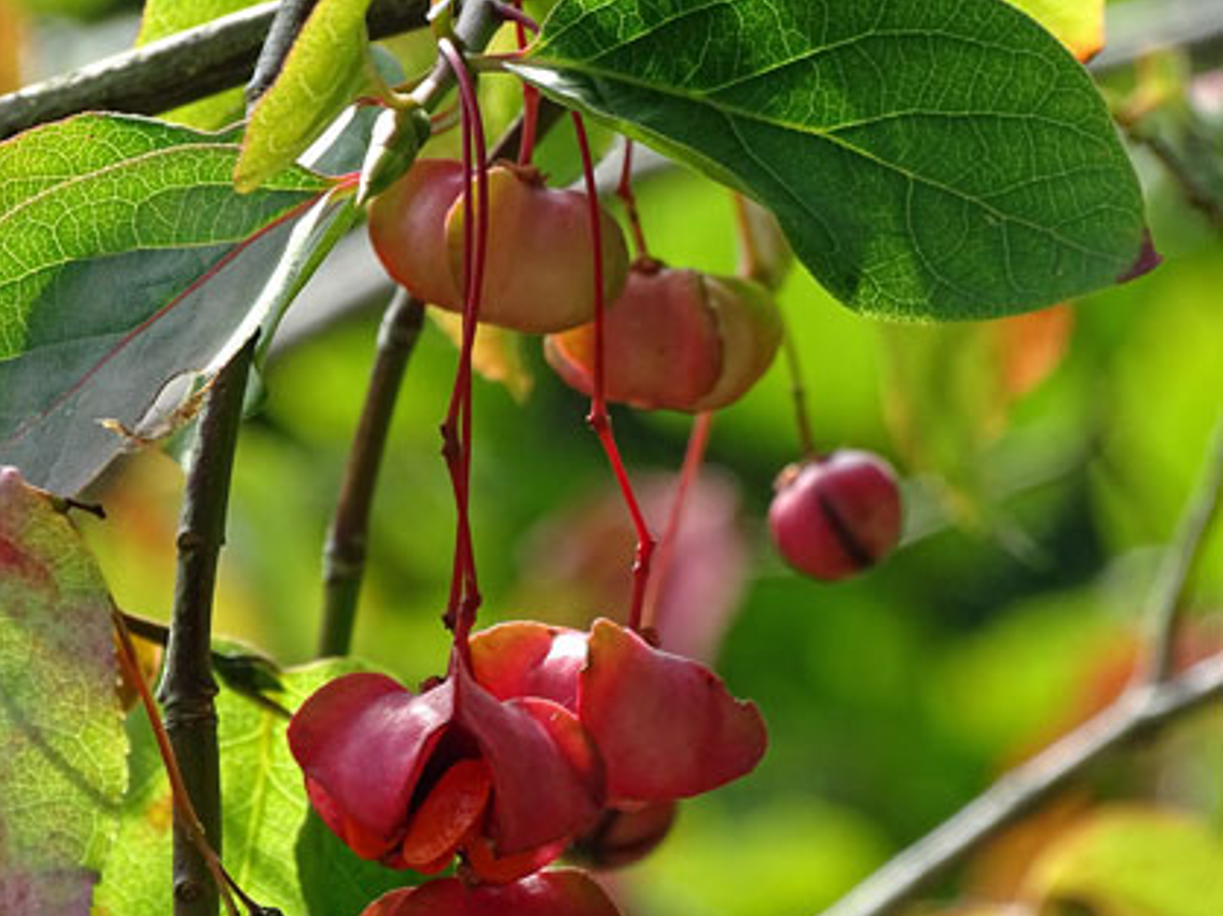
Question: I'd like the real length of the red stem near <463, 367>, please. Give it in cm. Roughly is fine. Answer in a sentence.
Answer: It comes to about 4 centimetres.

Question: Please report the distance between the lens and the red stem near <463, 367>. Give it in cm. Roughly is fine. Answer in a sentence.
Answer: It's 24 centimetres away.

